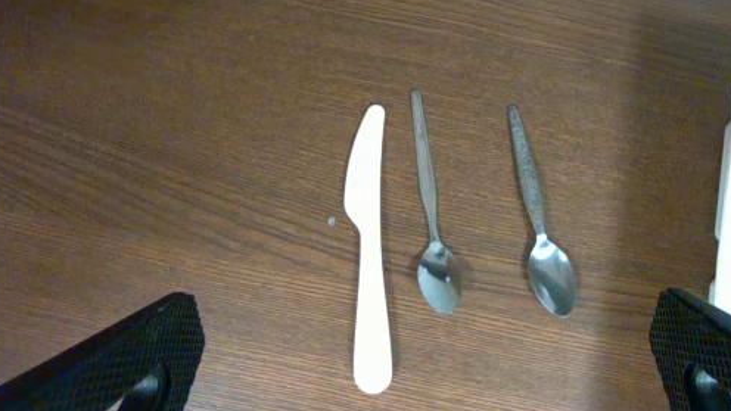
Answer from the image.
Question: After releasing the steel spoon near (x=551, y=273), which way in the camera image should the wrist move to get to the white knife near (x=361, y=186), left or right?
Answer: Left

Question: Scanning the image column by column from left to right, which do you reach first, the steel spoon near (x=551, y=273) or the white knife near (x=361, y=186)?
Answer: The white knife

